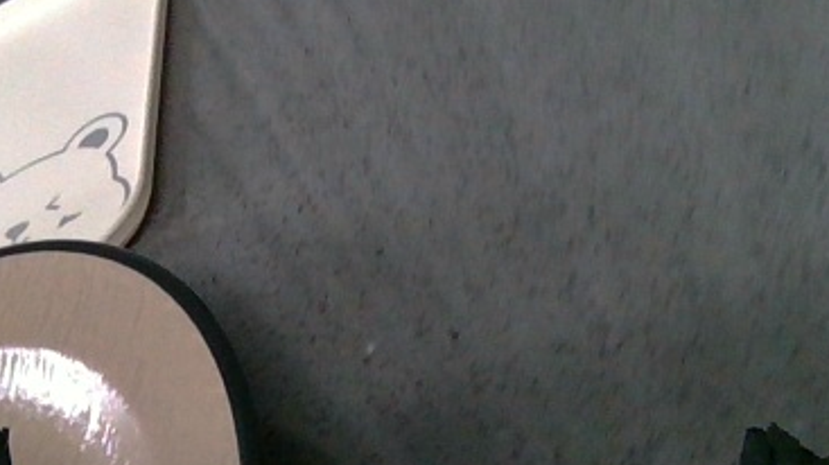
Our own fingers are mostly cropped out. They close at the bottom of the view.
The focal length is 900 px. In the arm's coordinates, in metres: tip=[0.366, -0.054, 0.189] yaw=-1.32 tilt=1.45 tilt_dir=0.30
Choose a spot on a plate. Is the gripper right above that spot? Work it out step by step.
Plate: at (125, 445)
Spot straight below the gripper: below the image
Offset right in the image ≈ -0.084 m
Offset up in the image ≈ 0.089 m
Image right, in the arm's axes = (cos(yaw), sin(yaw)) = (cos(-1.32), sin(-1.32)) = (0.248, -0.969)
Image up, in the arm's axes = (-sin(yaw), cos(yaw)) = (0.969, 0.248)
Move = offset right × image right + offset up × image up = -0.084 × (0.248, -0.969) + 0.089 × (0.969, 0.248) = (0.065, 0.103) m
Goal = tip + move = (0.366, -0.054) + (0.065, 0.103) = (0.431, 0.049) m
Distance to move = √(0.065² + 0.103²) = 0.122 m
Lined up (within 0.02 m)? 0.122 ≥ 0.02, so no
